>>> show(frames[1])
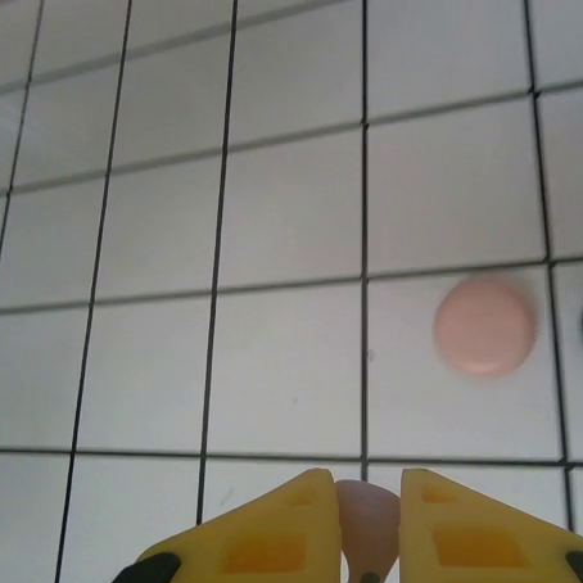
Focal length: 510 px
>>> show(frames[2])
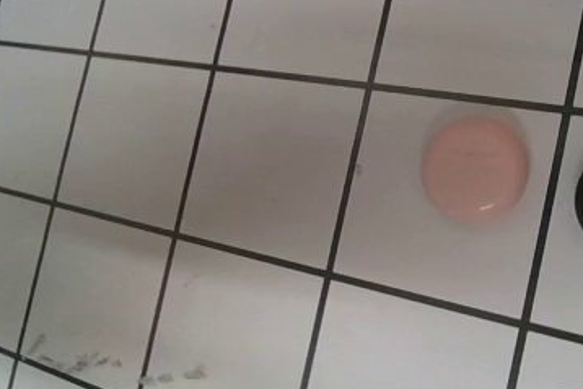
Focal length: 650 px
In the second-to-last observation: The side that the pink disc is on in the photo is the right.
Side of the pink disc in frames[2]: right.
